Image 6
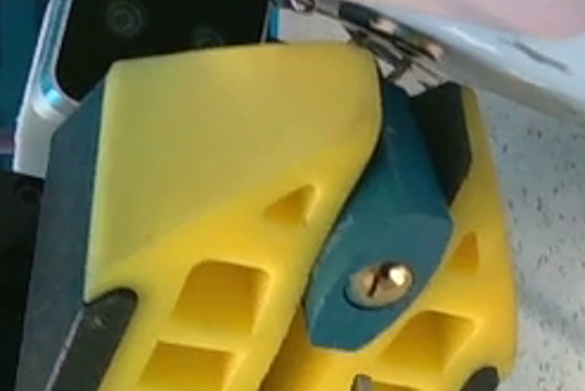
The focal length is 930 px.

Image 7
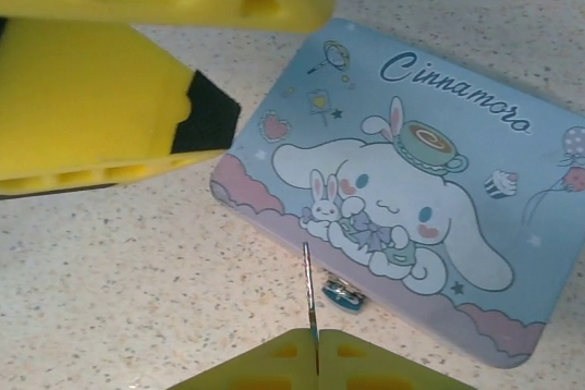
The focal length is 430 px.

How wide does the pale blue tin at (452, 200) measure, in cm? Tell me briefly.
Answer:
I'd estimate 17.3 cm.
